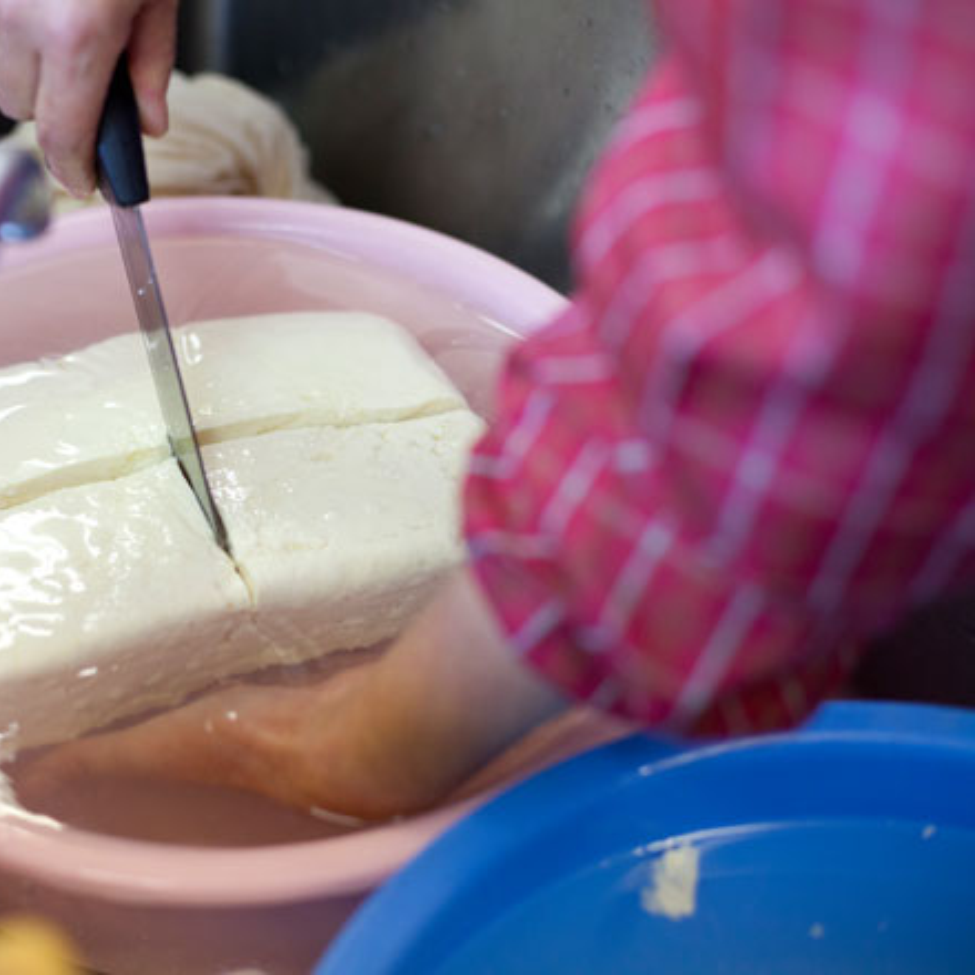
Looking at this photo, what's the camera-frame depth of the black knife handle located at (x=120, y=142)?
33.2 inches

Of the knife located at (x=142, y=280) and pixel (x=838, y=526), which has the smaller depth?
pixel (x=838, y=526)

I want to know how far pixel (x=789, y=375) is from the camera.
22.2 inches

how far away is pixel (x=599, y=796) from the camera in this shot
28.9 inches

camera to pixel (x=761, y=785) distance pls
29.6 inches

